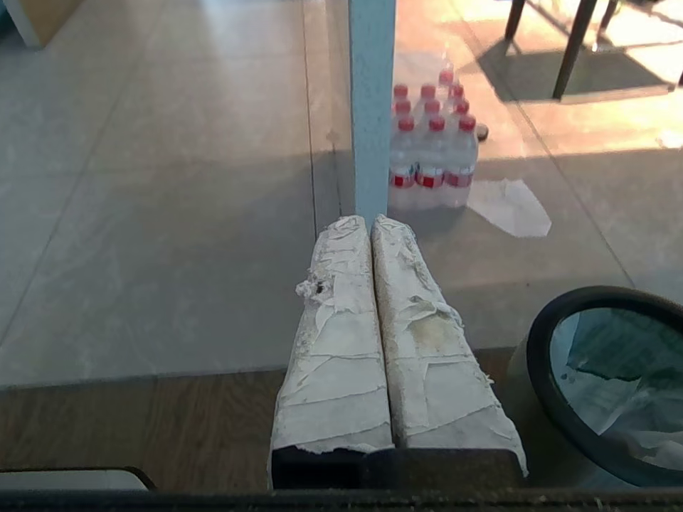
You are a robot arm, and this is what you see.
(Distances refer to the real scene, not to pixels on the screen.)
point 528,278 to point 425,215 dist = 27.3 cm.
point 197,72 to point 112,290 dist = 97.7 cm.
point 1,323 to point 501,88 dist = 151.0 cm.
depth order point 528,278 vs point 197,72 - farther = Point 197,72.
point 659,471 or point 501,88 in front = Point 659,471.
